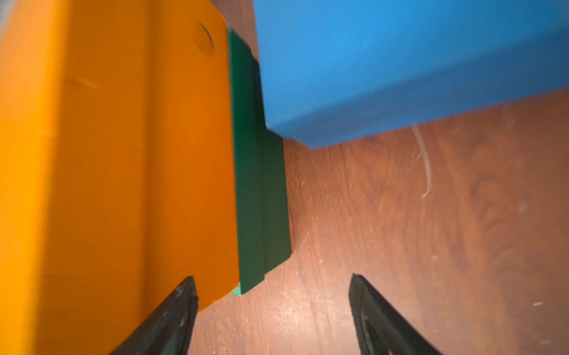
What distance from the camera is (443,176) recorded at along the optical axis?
0.677 feet

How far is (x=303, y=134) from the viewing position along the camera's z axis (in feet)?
0.67

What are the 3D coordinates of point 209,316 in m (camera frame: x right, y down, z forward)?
(-0.111, 0.225, 0.339)

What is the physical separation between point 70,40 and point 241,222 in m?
0.14

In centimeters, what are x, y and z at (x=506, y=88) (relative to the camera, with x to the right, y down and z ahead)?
(18.5, -6.4, 16.0)

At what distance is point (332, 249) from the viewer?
25.3 cm

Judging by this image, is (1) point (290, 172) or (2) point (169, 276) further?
(1) point (290, 172)

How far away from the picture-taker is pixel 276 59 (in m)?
0.17

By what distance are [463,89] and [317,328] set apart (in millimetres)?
279

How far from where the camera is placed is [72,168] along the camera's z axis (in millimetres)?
84

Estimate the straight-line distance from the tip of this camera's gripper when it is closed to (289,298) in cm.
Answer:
21.1

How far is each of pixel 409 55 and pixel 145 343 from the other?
0.18m

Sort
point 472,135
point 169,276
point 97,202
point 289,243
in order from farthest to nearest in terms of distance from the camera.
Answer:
point 289,243 > point 472,135 > point 169,276 > point 97,202

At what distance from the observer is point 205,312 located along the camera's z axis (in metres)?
0.35

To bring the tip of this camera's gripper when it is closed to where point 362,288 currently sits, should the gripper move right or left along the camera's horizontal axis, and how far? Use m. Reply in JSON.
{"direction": "right", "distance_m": 0.036}

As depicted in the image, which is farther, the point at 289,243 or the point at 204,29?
the point at 289,243

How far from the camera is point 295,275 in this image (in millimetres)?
274

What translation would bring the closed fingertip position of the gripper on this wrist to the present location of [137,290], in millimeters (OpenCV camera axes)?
(-69, 4, 4)

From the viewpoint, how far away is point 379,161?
23.5cm

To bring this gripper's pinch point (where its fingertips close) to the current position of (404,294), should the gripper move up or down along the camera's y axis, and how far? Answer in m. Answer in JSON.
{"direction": "down", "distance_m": 0.070}

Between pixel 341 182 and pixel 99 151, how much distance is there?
231mm

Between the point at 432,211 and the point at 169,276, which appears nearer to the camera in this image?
the point at 169,276

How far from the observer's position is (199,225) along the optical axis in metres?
0.14

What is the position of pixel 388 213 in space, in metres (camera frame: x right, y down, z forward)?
(0.129, 0.042, 0.227)

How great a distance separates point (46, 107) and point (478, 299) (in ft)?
1.09

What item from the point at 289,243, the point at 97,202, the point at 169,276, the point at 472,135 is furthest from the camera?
the point at 289,243

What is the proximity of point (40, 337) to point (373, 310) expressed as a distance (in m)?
0.12
